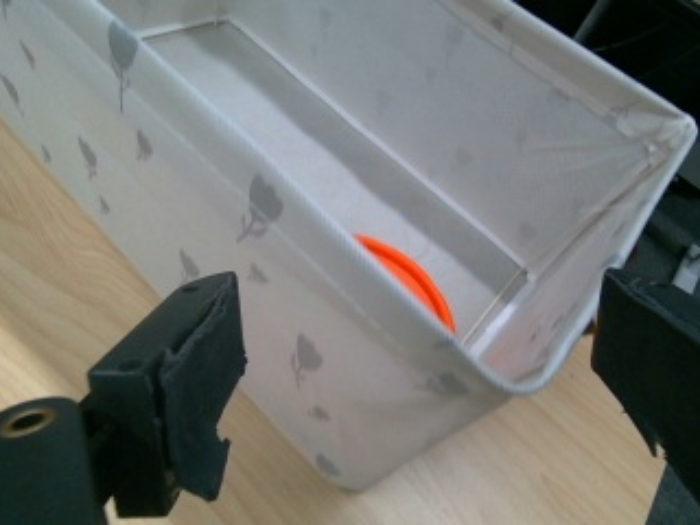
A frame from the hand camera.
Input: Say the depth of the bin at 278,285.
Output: Maybe 20.9 centimeters.
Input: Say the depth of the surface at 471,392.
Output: Maybe 16.2 centimeters.
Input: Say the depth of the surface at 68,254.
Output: Maybe 35.3 centimeters.
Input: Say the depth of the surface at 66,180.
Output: Maybe 35.8 centimeters.
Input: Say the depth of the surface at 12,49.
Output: Maybe 29.0 centimeters.
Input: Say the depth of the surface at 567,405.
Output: Maybe 37.6 centimeters.
